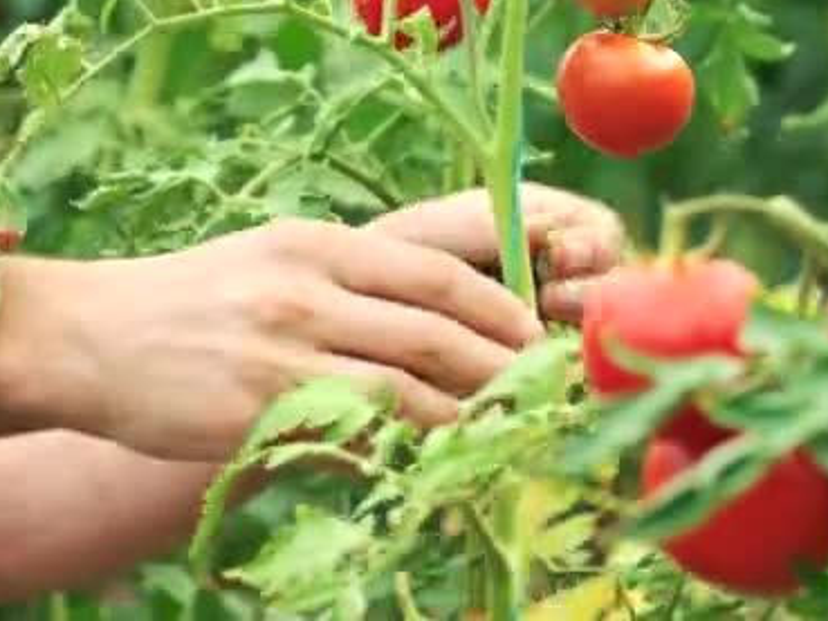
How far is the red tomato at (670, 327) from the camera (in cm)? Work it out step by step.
Endpoints: (582, 319), (746, 318)
Actual span: about 5.0 cm
Span in the image = sqrt((746 - 582)^2 + (319 - 318)^2) = 164 px
Focal length: about 3600 px
Depth = focal length * actual span / span in the image = 3600 * 5.0 / 164 = 109.8 cm
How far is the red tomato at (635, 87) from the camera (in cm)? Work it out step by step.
Endpoints: (557, 92), (695, 92)
Actual span: about 5.5 cm
Span in the image = 695 - 557 = 138 px
Depth = focal length * actual span / span in the image = 3600 * 5.5 / 138 = 143.5 cm
